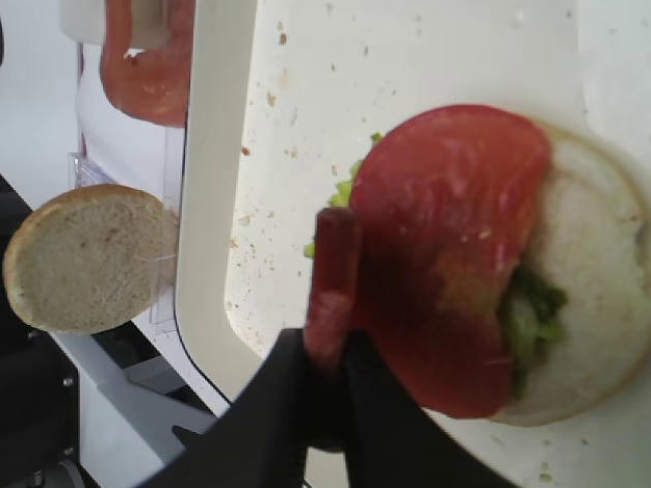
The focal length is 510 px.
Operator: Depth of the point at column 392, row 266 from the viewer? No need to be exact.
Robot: The depth of the point at column 392, row 266 is 14 centimeters.
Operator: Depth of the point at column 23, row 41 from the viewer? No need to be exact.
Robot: The depth of the point at column 23, row 41 is 42 centimeters.
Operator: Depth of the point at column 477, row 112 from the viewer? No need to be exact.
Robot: The depth of the point at column 477, row 112 is 13 centimeters.
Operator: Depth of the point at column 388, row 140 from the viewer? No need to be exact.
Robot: The depth of the point at column 388, row 140 is 14 centimeters.
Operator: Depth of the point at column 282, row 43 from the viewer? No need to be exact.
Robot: The depth of the point at column 282, row 43 is 20 centimeters.
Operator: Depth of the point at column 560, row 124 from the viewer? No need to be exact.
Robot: The depth of the point at column 560, row 124 is 13 centimeters.
